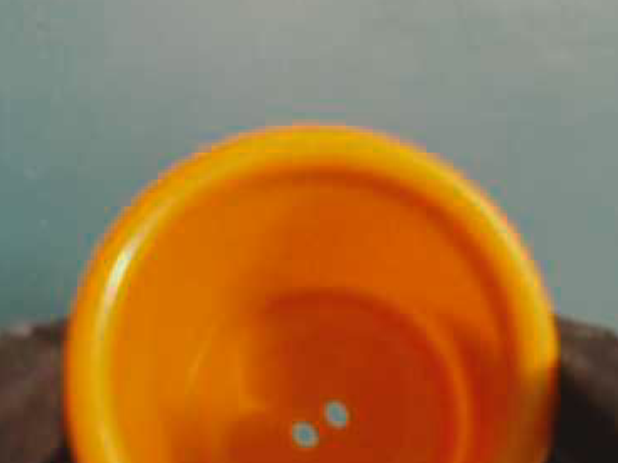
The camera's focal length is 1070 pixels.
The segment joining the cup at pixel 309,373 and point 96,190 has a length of 3.6 in.
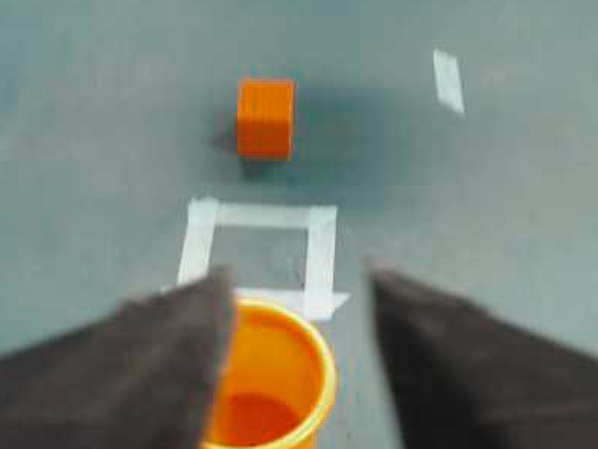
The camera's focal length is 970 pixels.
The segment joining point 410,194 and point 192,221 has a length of 3.7 in.
